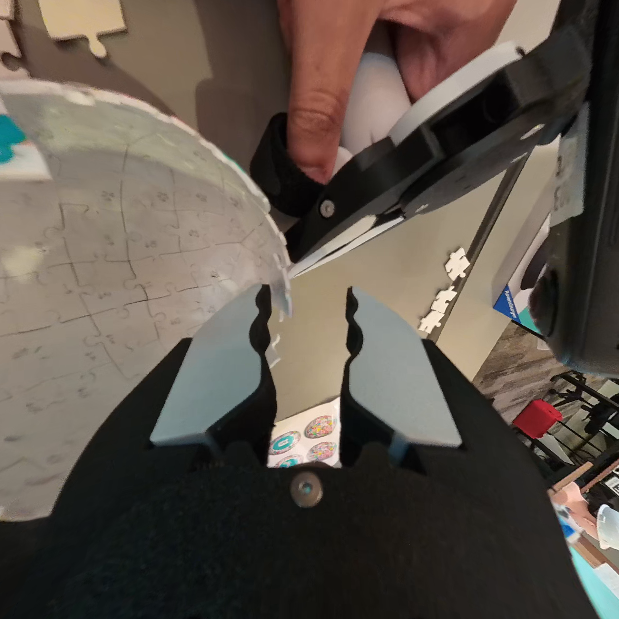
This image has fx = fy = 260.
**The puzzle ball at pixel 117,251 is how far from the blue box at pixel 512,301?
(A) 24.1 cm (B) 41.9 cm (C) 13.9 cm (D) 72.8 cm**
B

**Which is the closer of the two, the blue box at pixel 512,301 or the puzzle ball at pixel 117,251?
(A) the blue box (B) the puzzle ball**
B

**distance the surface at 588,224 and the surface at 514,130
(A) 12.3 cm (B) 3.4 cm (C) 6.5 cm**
B

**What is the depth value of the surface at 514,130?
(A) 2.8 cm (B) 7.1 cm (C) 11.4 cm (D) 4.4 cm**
B

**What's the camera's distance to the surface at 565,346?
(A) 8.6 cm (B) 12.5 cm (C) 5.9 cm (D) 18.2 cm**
A

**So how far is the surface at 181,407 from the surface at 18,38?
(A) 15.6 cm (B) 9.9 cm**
A

